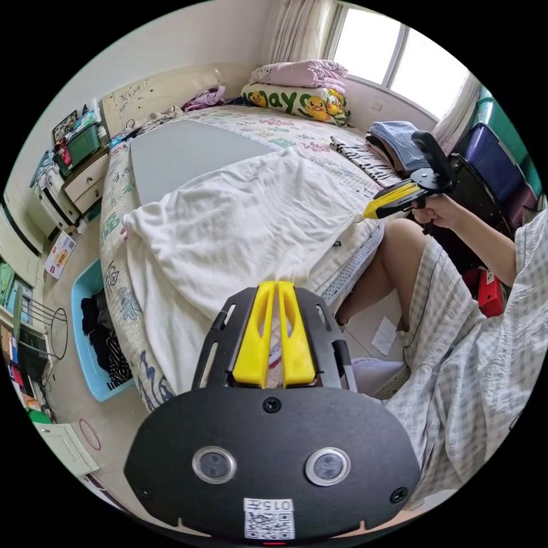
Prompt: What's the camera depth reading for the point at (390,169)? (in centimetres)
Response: Around 76.5 centimeters.

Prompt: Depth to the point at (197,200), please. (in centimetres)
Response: It's about 34.6 centimeters away.

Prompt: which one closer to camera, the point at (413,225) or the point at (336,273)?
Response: The point at (336,273) is closer to the camera.

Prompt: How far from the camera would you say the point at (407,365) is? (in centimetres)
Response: Roughly 37.3 centimeters.

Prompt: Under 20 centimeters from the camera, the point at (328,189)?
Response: no

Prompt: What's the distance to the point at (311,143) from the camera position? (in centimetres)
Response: Around 73.4 centimeters.

